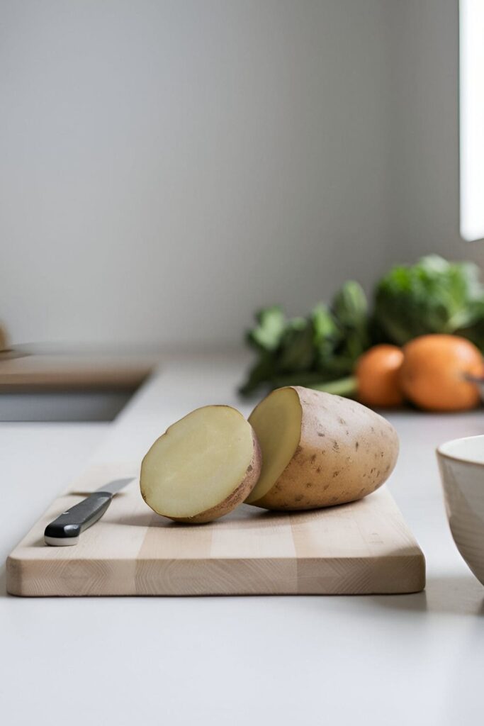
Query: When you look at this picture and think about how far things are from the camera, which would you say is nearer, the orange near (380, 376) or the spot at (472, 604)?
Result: That's the spot at (472, 604).
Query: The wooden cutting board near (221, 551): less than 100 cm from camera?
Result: yes
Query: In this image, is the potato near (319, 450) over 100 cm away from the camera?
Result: no
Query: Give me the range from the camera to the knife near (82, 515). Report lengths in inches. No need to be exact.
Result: Looks like 29 in.
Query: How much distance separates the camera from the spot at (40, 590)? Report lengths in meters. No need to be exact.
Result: 0.69 m from the camera.
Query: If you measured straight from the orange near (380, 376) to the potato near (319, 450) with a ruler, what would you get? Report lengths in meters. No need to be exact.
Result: Estimated: 0.63 m.
